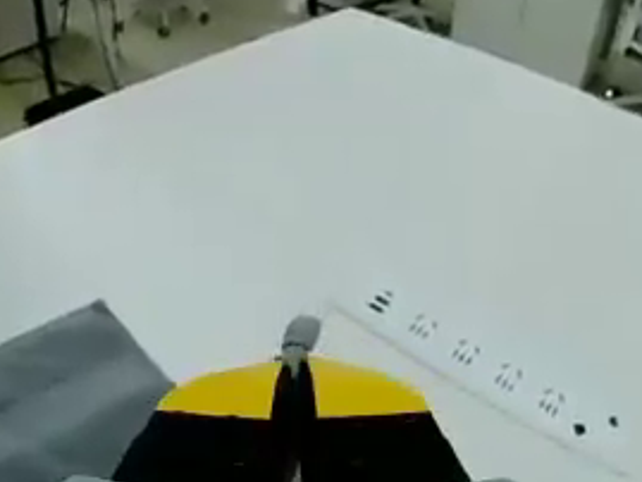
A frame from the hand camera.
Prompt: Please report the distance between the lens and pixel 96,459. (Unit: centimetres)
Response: It's about 30.7 cm away.

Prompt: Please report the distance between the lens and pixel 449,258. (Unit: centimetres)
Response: It's about 47.8 cm away.

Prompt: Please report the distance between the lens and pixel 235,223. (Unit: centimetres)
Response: It's about 49.5 cm away.

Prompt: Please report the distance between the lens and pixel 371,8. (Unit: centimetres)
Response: It's about 290.0 cm away.

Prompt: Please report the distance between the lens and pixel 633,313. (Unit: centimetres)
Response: It's about 43.1 cm away.

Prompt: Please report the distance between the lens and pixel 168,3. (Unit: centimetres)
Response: It's about 297.8 cm away.

